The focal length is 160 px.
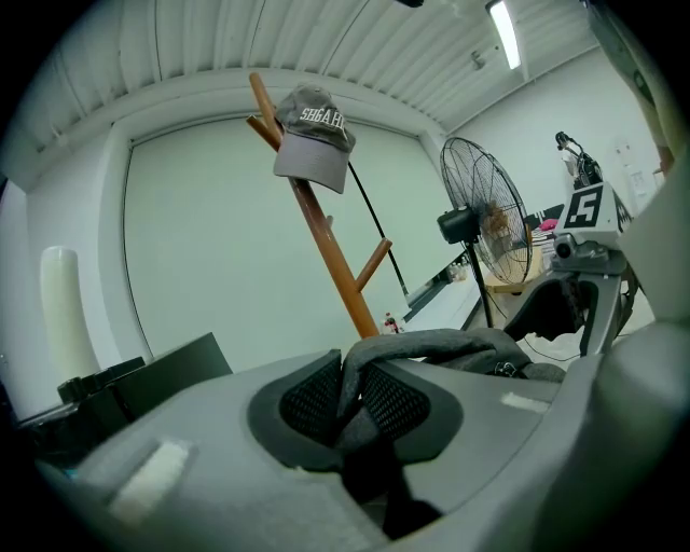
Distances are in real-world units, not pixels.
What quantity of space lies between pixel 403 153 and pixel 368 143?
60.3 centimetres

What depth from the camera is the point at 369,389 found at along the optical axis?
86mm

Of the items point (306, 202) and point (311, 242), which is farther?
point (311, 242)

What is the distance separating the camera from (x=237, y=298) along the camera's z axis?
2.523 ft

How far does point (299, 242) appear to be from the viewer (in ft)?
3.24

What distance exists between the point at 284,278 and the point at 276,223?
13.75 inches

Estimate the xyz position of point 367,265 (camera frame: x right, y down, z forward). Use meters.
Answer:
(0.031, -0.009, 0.251)

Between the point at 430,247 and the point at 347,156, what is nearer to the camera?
the point at 347,156

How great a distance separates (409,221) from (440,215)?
707 millimetres

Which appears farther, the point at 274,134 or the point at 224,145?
the point at 224,145

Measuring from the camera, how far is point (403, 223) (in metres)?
1.47

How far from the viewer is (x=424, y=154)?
2083mm

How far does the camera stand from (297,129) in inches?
7.89

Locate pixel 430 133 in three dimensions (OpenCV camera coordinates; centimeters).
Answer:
(139.2, -232.0, 204.1)

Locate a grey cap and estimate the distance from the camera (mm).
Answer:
[313,134], 200 mm

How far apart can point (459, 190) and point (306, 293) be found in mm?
993

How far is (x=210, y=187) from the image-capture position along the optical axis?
774mm

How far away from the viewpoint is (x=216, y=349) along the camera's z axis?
30.6 centimetres
